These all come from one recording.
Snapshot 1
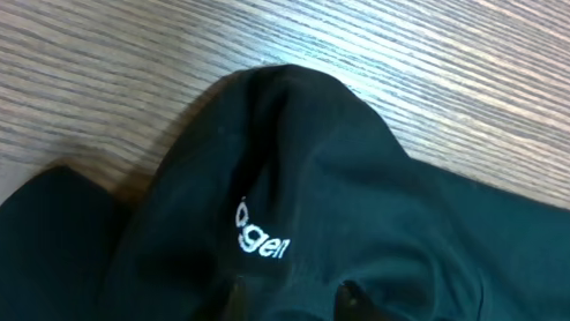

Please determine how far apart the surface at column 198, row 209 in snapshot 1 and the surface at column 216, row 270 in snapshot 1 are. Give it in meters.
0.028
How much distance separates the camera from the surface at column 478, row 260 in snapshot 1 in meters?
0.198
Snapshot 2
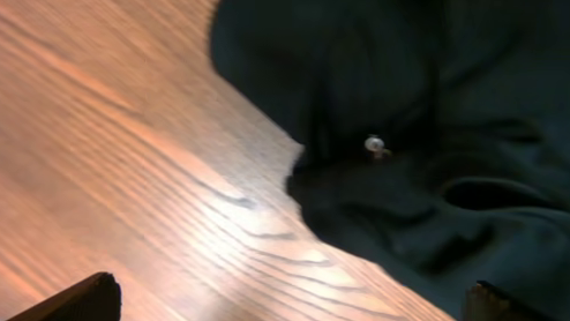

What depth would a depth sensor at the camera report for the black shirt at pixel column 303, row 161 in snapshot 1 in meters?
0.158
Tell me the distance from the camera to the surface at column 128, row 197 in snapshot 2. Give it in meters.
0.274
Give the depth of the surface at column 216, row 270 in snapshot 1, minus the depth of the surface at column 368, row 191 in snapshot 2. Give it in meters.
-0.059
